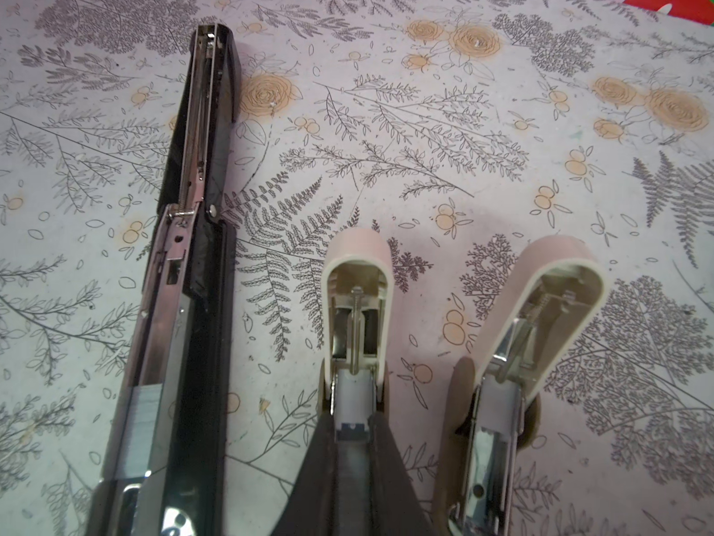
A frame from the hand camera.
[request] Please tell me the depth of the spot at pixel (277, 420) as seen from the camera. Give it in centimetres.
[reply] About 13.3 centimetres
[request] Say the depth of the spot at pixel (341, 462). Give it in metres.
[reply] About 0.089 metres
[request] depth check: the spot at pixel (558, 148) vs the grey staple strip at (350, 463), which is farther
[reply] The spot at pixel (558, 148)
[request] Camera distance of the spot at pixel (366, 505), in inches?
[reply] About 3.2 inches
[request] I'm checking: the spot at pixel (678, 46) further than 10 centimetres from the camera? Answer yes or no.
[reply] Yes
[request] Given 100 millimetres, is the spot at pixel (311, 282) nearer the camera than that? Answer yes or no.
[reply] No
